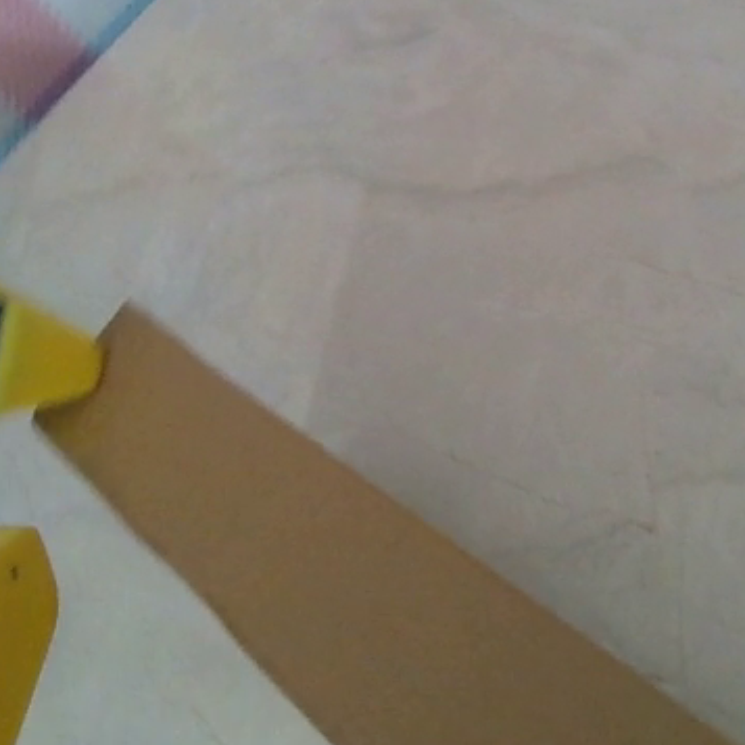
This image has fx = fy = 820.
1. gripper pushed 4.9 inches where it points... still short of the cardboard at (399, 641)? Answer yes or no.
no
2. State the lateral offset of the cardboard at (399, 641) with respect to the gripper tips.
0.5 inches to the left
